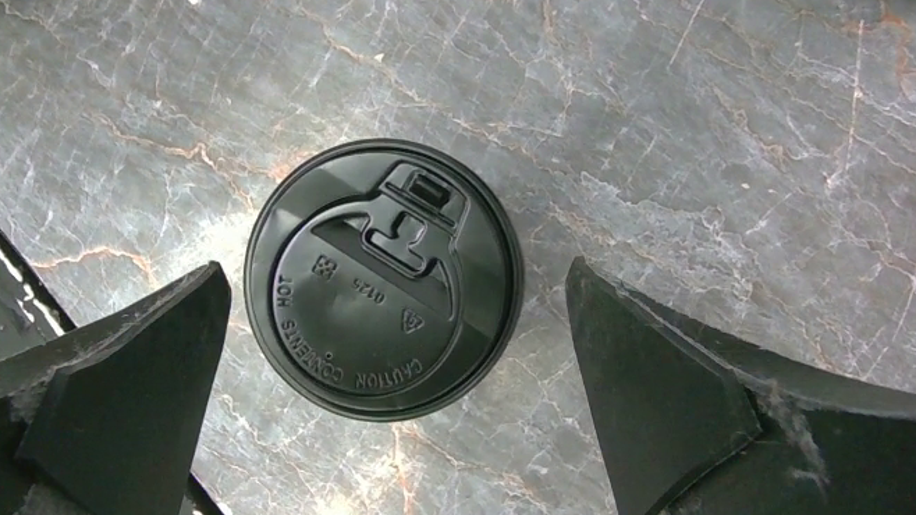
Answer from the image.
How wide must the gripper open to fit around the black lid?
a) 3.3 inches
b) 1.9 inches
a

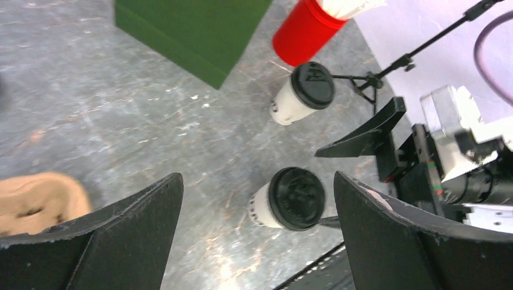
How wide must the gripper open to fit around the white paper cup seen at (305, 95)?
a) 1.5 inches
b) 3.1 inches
b

